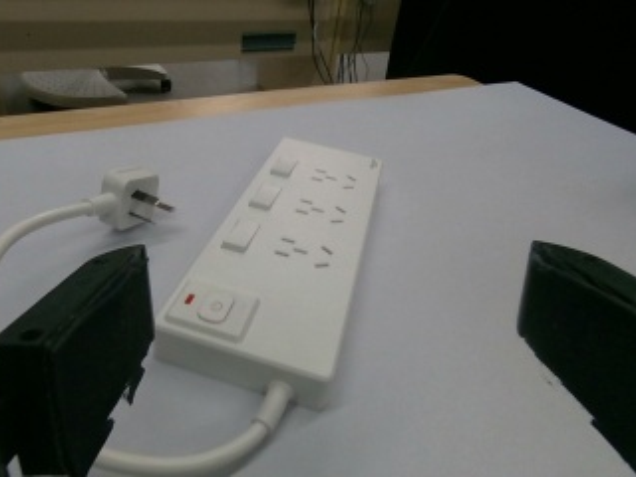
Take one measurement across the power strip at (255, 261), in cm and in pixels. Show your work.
Actual size: about 8.5 cm
Opposite edges: (202, 248), (353, 286)
Apparent size = sqrt((353 - 202)^2 + (286 - 248)^2) = 156 px
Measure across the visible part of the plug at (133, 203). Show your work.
Actual size: about 3.6 cm
Opposite edges: (122, 168), (139, 223)
Apparent size = sqrt((139 - 122)^2 + (223 - 168)^2) = 58 px
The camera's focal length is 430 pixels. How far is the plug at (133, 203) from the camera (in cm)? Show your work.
Distance = focal length * actual size / apparent size = 430 * 3.6 / 58 = 26.7 cm
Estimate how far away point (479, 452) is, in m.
0.191
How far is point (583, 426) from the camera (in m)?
0.207
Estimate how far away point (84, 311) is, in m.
0.070
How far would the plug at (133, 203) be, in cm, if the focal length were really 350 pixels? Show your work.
Distance = focal length * actual size / apparent size = 350 * 3.6 / 58 = 21.7 cm
